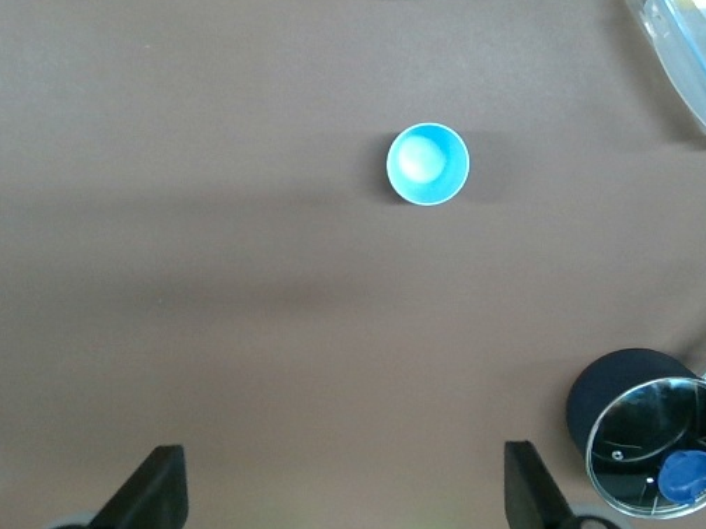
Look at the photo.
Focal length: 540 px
the sky-blue cup seen at column 427, row 165 distance from viewpoint: 572 mm
the sky-blue cup seen at column 427, row 165 width (real): 82 mm
